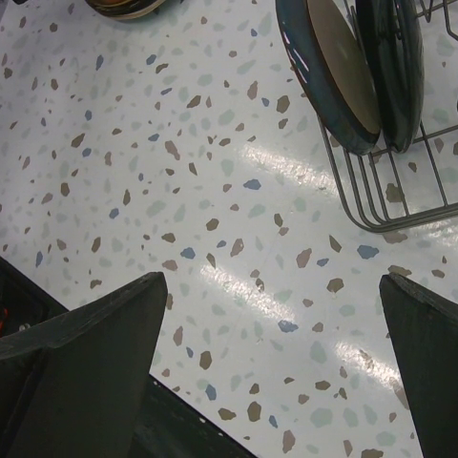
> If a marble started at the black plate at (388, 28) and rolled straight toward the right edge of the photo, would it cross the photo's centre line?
no
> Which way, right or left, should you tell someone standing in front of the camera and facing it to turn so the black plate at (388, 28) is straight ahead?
left
